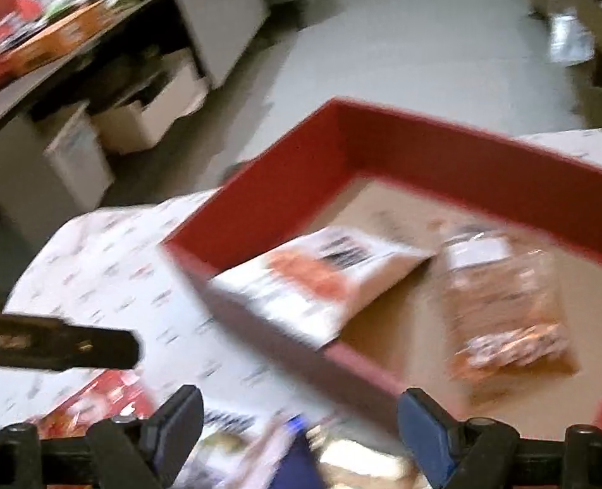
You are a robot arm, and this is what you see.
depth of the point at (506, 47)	46.1 inches
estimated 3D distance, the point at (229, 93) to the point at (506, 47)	32.0 inches
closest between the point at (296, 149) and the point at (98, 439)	The point at (98, 439)
